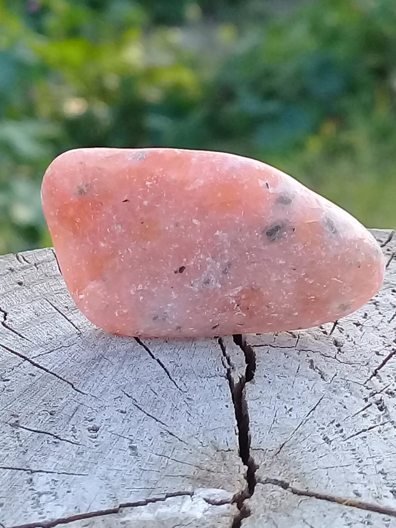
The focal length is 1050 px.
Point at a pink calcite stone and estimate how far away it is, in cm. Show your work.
Position in the image: (203, 243)
Edge pixels: (47, 217), (382, 275)
Span in the image = sqrt((382 - 47)^2 + (275 - 217)^2) = 340 px
True span: about 4.0 cm
Distance = focal length * true span / span in the image = 1050 * 4.0 / 340 = 12.4 cm
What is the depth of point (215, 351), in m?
0.126
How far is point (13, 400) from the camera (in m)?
0.116
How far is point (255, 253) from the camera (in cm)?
12.2
